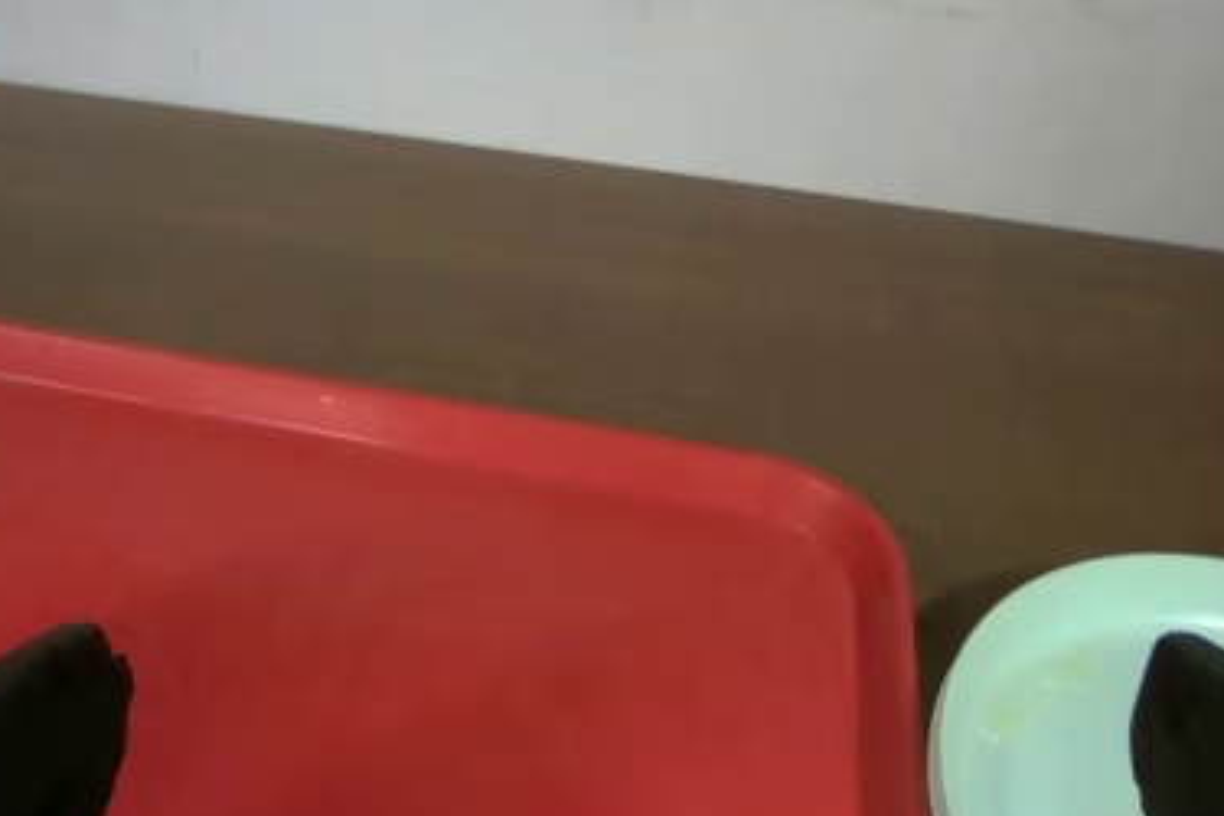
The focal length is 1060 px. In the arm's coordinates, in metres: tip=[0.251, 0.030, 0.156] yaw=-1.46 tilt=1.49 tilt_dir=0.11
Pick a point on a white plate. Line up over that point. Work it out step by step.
White plate: at (1036, 801)
Spot straight below the gripper: below the picture
Offset right in the picture ≈ 0.119 m
Offset up in the picture ≈ 0.107 m
Picture right, in the arm's axes = (cos(yaw), sin(yaw)) = (cos(-1.46), sin(-1.46)) = (0.111, -0.994)
Picture up, in the arm's axes = (-sin(yaw), cos(yaw)) = (0.994, 0.111)
Move = offset right × picture right + offset up × picture up = 0.119 × (0.111, -0.994) + 0.107 × (0.994, 0.111) = (0.120, -0.106) m
New position = tip + move = (0.251, 0.030) + (0.120, -0.106) = (0.371, -0.076) m
Distance to move = √(0.120² + (-0.106)²) = 0.160 m
Already lined up (within 0.02 m)? 0.160 ≥ 0.02, so no
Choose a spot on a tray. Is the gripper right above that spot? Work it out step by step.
Tray: at (514, 638)
Spot straight below the gripper: below the picture
Offset right in the picture ≈ -0.020 m
Offset up in the picture ≈ 0.156 m
Picture right, in the arm's axes = (cos(yaw), sin(yaw)) = (cos(-1.46), sin(-1.46)) = (0.111, -0.994)
Picture up, in the arm's axes = (-sin(yaw), cos(yaw)) = (0.994, 0.111)
Move = offset right × picture right + offset up × picture up = -0.020 × (0.111, -0.994) + 0.156 × (0.994, 0.111) = (0.153, 0.037) m
New position = tip + move = (0.251, 0.030) + (0.153, 0.037) = (0.404, 0.067) m
Distance to move = √(0.153² + 0.037²) = 0.157 m
Lined up (within 0.02 m)? 0.157 ≥ 0.02, so no
